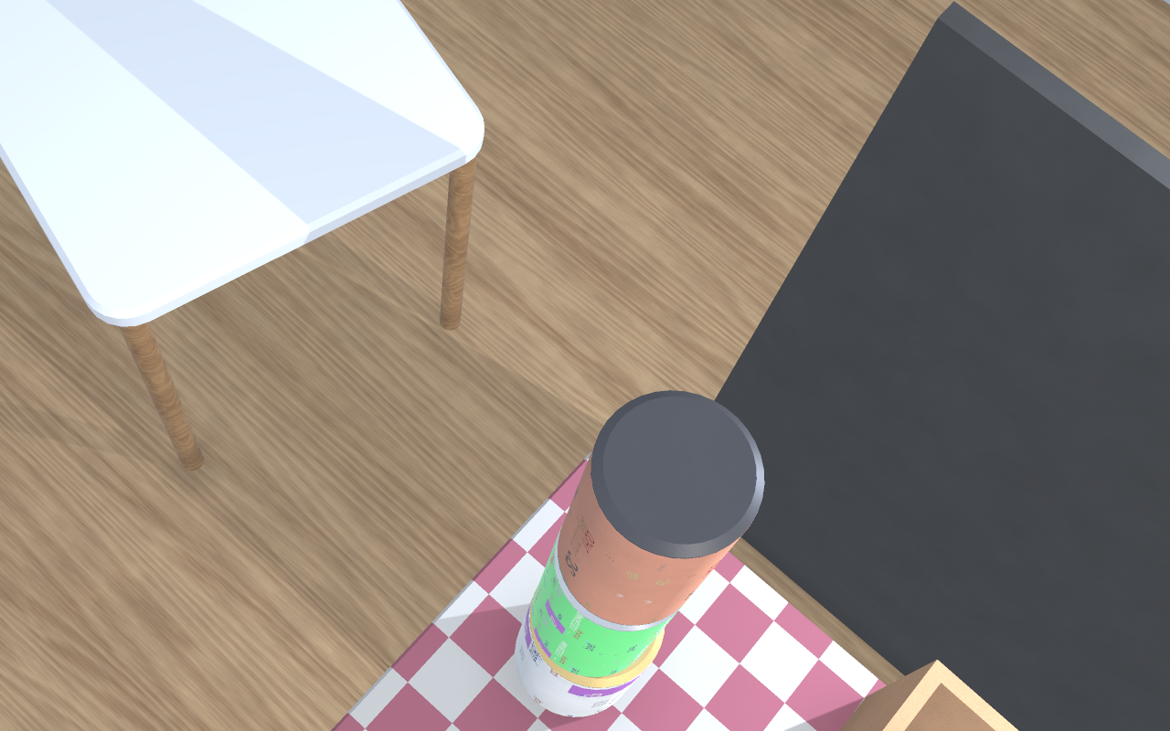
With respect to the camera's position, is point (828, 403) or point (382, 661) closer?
point (828, 403)

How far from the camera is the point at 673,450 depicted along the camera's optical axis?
496mm

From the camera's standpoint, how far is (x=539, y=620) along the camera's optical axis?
67.7cm

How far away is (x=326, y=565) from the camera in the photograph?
164.5cm

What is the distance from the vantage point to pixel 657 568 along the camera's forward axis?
1.639ft

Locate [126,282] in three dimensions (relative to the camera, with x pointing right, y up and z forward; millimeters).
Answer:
(-436, 79, 1264)

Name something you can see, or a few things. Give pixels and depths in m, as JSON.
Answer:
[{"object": "can", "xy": [658, 505], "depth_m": 0.487}]

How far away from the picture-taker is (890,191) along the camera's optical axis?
103.7 centimetres

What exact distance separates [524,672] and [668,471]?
323mm

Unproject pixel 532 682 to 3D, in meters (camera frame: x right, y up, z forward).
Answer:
(-0.030, -0.183, 0.767)

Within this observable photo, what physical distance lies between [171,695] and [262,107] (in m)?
0.700

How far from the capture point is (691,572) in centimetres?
50.7

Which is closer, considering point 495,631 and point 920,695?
point 920,695

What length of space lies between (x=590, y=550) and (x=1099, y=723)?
3.576ft

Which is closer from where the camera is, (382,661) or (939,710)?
(939,710)

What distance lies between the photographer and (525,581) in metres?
0.830

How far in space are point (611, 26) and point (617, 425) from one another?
5.316ft

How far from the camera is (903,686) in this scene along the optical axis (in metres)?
0.745
